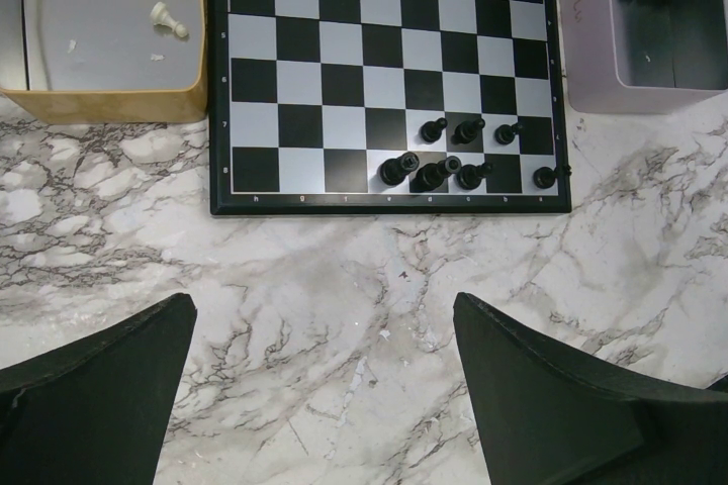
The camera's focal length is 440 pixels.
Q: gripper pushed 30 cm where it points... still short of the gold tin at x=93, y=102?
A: No.
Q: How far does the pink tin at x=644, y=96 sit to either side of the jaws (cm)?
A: 25.3 right
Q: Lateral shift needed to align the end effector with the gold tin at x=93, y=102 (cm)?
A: 14.3 left
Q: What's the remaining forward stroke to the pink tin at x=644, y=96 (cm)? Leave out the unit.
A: 23.6
